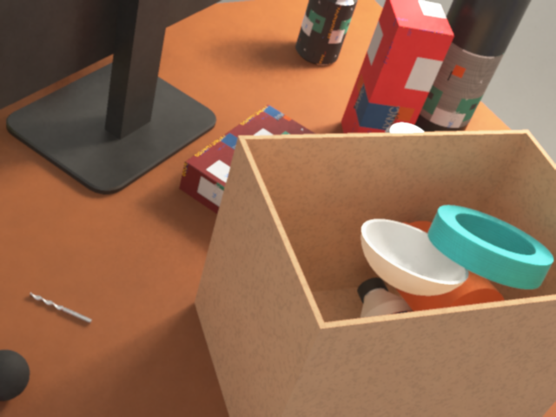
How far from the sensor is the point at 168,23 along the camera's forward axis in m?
0.945

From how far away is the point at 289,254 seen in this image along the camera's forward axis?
0.577 metres

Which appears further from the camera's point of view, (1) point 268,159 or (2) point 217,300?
(2) point 217,300

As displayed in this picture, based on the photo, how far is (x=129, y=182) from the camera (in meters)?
0.901

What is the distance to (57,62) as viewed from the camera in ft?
2.647

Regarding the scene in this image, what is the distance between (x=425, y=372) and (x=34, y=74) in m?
0.469

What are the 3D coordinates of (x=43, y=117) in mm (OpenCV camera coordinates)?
(-276, -107, 941)

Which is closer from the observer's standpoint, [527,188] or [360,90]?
[527,188]

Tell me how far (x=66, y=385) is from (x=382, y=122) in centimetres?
51.6

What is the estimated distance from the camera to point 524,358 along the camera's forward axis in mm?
669

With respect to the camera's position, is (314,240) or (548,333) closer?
(548,333)

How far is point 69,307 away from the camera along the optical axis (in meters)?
0.767

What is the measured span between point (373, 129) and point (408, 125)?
13.3 cm

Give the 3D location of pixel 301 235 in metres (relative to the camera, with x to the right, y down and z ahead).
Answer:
(0.022, 0.027, 0.777)

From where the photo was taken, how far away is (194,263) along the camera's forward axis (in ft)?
2.775

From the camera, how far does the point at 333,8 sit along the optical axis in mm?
1117

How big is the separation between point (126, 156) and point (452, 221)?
1.343 ft
